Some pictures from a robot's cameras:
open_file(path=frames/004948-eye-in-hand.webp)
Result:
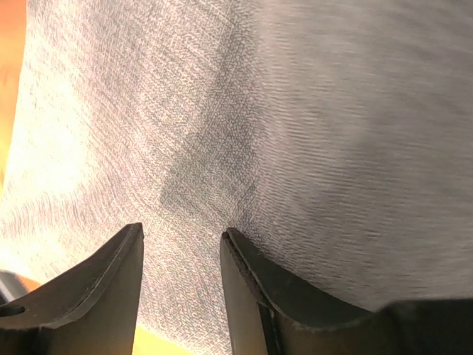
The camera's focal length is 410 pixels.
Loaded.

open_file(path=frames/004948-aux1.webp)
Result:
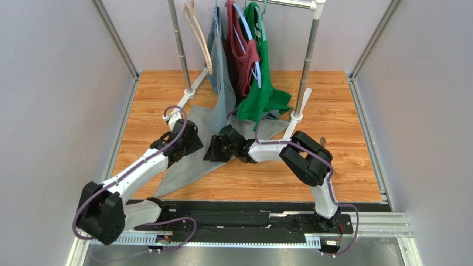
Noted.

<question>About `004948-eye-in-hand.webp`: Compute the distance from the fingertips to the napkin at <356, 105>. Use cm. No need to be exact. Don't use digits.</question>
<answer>seven centimetres</answer>
